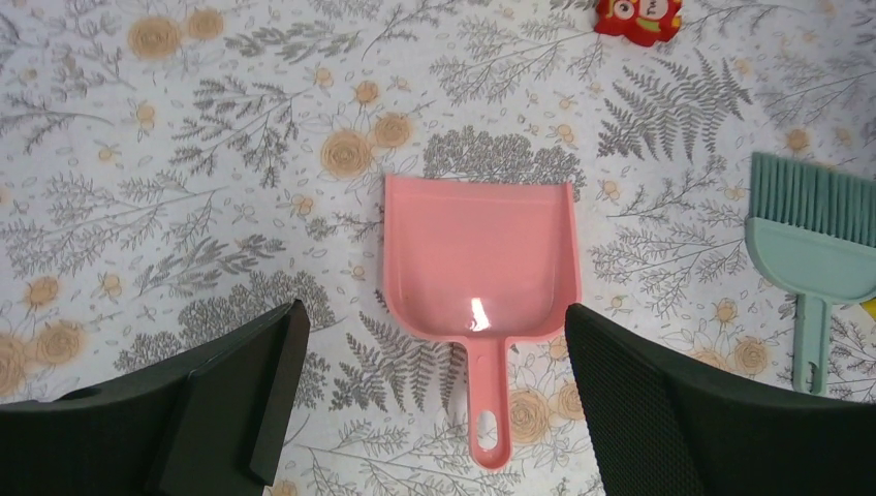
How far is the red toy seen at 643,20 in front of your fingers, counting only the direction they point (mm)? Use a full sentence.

In the pointing direction, the distance still to close between the jaws and the red toy seen at 643,20 is 311 mm.

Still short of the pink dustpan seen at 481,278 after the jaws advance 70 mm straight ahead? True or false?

true

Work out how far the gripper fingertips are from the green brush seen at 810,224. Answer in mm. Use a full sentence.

The straight-line distance between the gripper tips and the green brush seen at 810,224 is 385 mm.

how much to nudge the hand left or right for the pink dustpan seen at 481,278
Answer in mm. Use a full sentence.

Laterally, the pink dustpan seen at 481,278 lies away from the gripper tips by 34 mm right.

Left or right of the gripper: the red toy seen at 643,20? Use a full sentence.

To center on the red toy seen at 643,20, the arm must translate right.

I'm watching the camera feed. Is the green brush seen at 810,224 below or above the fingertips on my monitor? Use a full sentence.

The green brush seen at 810,224 appears above the fingertips in the shot.

